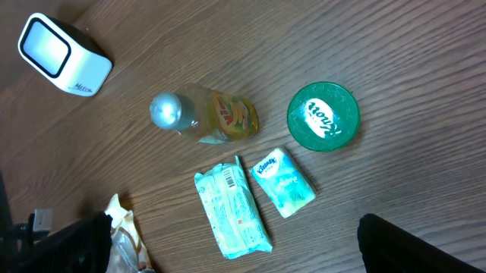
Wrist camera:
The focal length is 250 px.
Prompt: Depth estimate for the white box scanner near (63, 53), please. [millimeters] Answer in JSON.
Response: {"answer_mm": 403}

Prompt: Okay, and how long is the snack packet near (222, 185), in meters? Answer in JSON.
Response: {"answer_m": 0.124}

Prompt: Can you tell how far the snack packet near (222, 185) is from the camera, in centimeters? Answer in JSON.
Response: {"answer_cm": 34.1}

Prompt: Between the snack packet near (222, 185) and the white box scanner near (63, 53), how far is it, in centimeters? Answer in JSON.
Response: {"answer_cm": 34.3}

